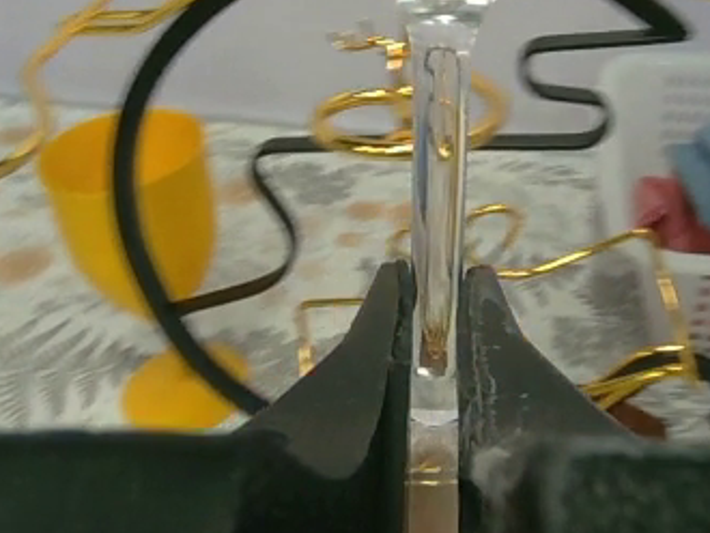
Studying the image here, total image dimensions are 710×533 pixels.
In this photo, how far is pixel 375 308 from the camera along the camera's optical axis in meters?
0.124

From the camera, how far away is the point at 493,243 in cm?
60.8

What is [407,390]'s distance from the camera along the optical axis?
0.095 metres

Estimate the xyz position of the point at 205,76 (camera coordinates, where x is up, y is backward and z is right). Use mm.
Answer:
(184, -817, -143)

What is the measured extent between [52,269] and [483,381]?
58.2cm

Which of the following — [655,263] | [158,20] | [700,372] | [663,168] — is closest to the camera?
[158,20]

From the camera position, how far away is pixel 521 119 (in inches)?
28.90

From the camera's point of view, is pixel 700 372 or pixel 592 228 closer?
pixel 700 372

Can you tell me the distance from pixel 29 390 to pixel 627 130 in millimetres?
426

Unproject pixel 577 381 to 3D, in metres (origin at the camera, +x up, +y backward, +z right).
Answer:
(-0.067, -0.493, 0.131)

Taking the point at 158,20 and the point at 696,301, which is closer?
the point at 158,20

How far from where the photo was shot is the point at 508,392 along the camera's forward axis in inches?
3.57

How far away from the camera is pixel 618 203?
17.77 inches

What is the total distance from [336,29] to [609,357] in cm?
39.3

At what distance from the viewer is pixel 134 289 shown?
388 millimetres

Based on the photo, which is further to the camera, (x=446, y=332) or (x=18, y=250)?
(x=18, y=250)

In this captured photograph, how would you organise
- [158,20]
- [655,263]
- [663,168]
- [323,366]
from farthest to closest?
[663,168] → [655,263] → [158,20] → [323,366]

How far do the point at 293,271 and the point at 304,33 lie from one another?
259mm

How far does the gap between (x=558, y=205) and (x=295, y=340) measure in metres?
0.234

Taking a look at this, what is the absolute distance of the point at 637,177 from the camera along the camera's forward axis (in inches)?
23.19

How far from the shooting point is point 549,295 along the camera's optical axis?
1.824 feet

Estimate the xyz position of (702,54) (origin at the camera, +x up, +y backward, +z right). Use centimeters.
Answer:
(15.7, -59.2, 25.8)

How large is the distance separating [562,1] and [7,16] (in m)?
0.551
